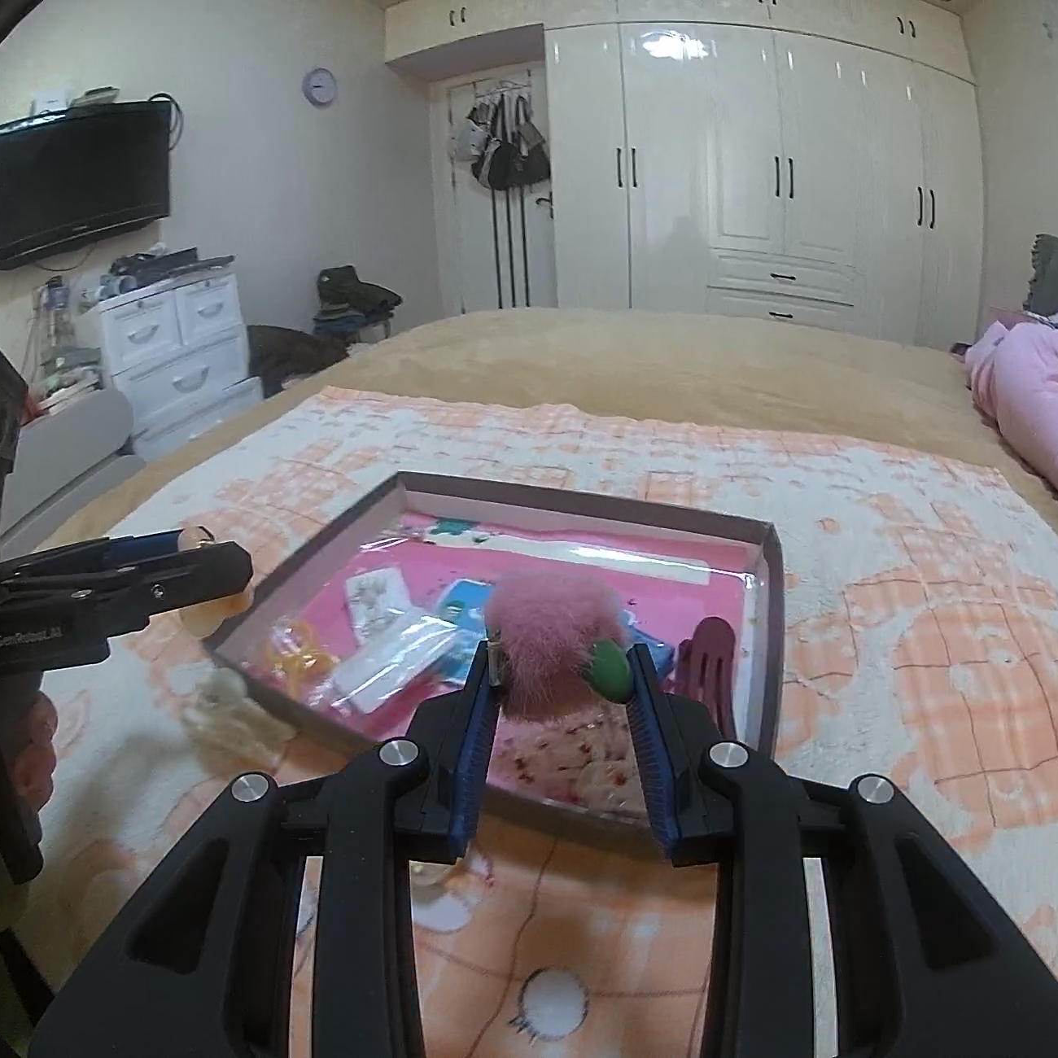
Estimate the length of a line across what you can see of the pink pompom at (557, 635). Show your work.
Physical size ≈ 3.4 cm
Edge pixels: (544, 572), (574, 713)
Size in the image = √((574 - 544)² + (713 - 572)²) = 144 px
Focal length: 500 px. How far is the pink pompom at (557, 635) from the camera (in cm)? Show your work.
Depth = focal length × physical size / size in the image = 500 × 3.4 / 144 = 11.8 cm
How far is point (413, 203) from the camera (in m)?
2.576
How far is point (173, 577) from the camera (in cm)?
12.5
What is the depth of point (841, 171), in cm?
168.0
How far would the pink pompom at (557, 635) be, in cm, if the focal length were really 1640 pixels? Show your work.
Depth = focal length × physical size / size in the image = 1640 × 3.4 / 144 = 38.7 cm
